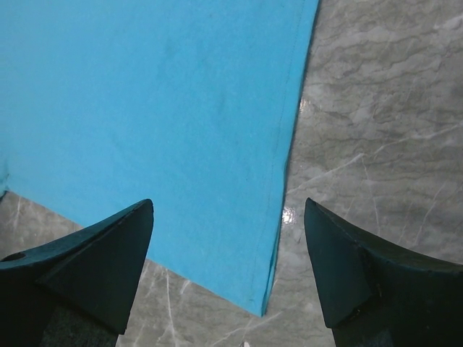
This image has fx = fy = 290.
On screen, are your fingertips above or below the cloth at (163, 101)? Below.
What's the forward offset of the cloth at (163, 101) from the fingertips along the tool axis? 15.1 centimeters.
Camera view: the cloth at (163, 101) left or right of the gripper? Left.
